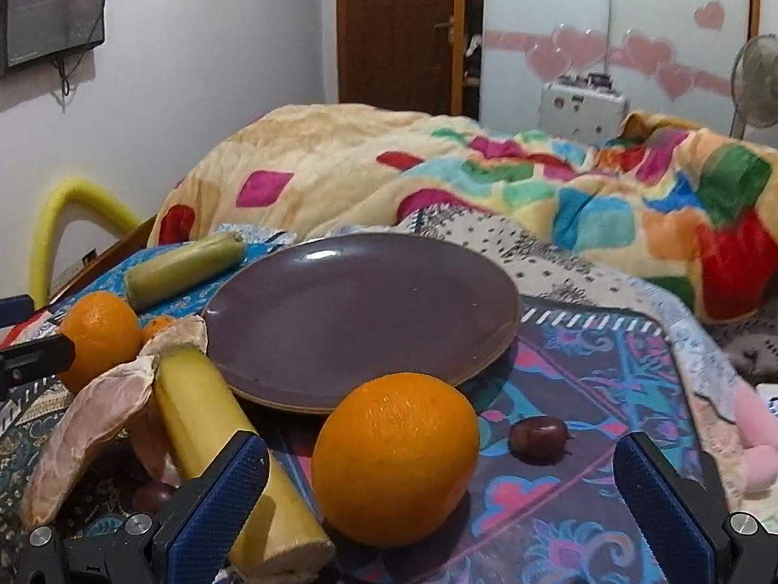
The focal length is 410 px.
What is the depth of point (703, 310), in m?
0.46
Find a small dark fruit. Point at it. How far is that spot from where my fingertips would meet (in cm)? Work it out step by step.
Where the fingertips would meet: at (443, 437), depth ≈ 12.9 cm
Small dark fruit: at (538, 439), depth ≈ 16.9 cm
Forward = object depth − fingertip depth = 16.9 − 12.9 = 4.0 cm
Right of the fingertips ≈ 4.1 cm
Down from the fingertips ≈ 1.3 cm
Straight-line distance = √(forward² + right² + down²) = √(4.0² + 4.1² + 1.3²) = 5.9 cm
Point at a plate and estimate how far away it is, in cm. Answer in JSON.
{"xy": [328, 316], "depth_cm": 25.4}
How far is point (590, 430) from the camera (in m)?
0.18
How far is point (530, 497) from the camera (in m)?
0.16
